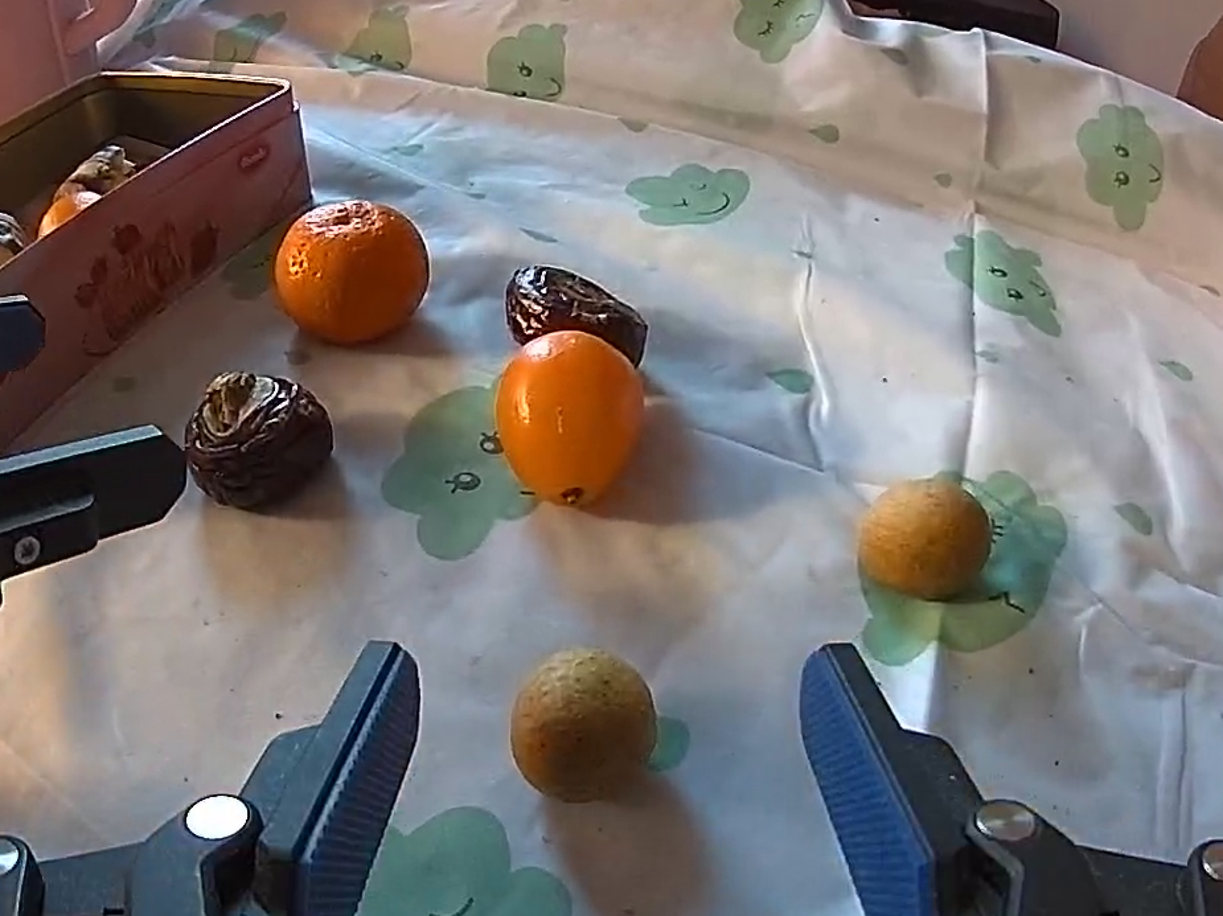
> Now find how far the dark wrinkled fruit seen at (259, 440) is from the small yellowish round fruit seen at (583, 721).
That's roughly 10.0 cm.
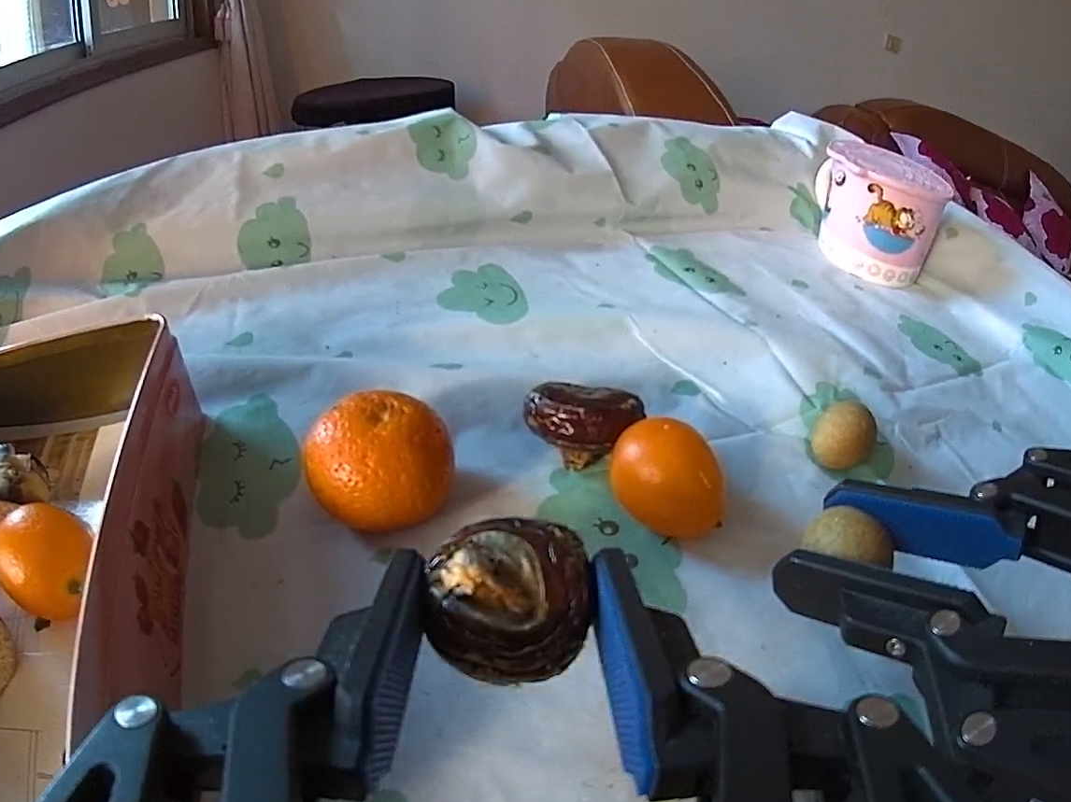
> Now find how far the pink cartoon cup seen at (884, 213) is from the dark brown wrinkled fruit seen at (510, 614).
That's roughly 36.9 cm.
